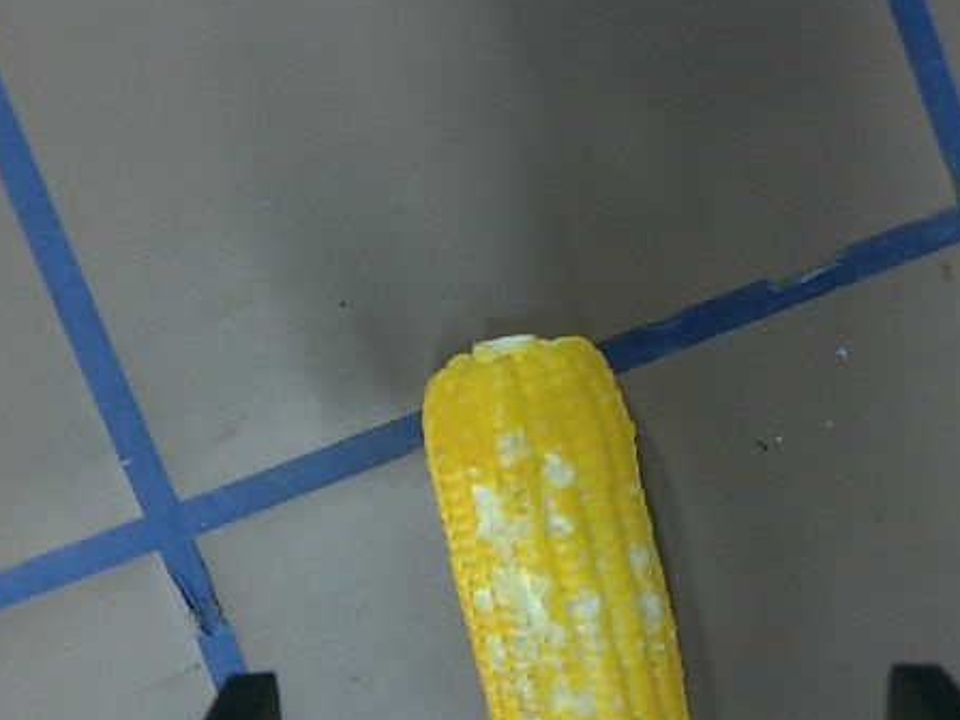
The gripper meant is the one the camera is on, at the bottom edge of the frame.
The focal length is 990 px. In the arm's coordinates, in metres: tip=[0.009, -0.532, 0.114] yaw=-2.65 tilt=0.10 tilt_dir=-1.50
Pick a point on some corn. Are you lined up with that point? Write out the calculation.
Corn: pixel (558, 571)
Where the gripper would land: (545, 585)
Offset right in the picture ≈ 0.003 m
Offset up in the picture ≈ 0.004 m
Picture right, in the arm's axes = (cos(yaw), sin(yaw)) = (cos(-2.65), sin(-2.65)) = (-0.882, -0.472)
Picture up, in the arm's axes = (-sin(yaw), cos(yaw)) = (0.472, -0.882)
Move = offset right × picture right + offset up × picture up = 0.003 × (-0.882, -0.472) + 0.004 × (0.472, -0.882) = (-0.001, -0.005) m
Goal = tip + move = (0.009, -0.532) + (-0.001, -0.005) = (0.008, -0.537) m
Distance to move = √((-0.001)² + (-0.005)²) = 0.005 m
Lined up (within 0.02 m)? 0.005 < 0.02, so yes
